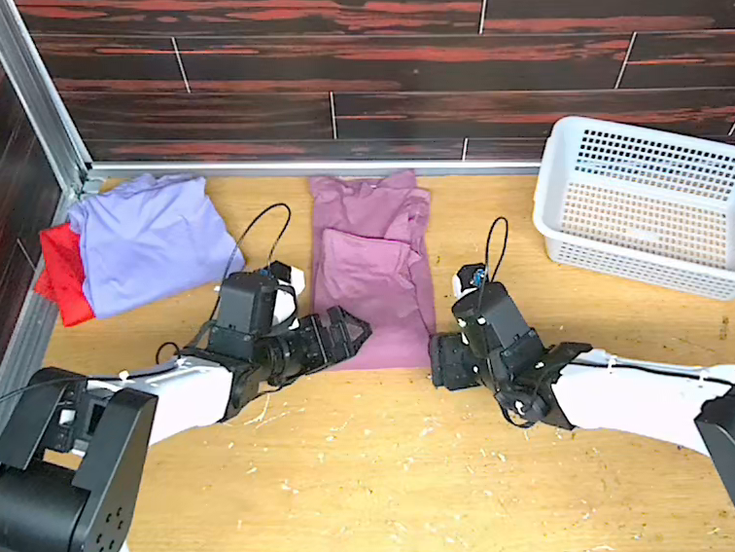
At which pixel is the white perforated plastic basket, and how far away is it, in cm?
(669, 210), 116.1 cm
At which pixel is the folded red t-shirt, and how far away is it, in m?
(60, 274), 1.057 m
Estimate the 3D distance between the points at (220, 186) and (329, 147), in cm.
19.8
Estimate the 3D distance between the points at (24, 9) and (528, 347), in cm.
83.8
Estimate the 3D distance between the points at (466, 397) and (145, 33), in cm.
69.3
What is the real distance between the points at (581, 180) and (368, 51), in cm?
42.3
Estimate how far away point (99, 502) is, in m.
0.471
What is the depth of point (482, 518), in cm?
86.9
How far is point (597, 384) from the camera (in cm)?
62.9
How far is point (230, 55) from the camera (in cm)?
105.9
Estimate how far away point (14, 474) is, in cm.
48.8
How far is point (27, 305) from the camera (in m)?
1.118
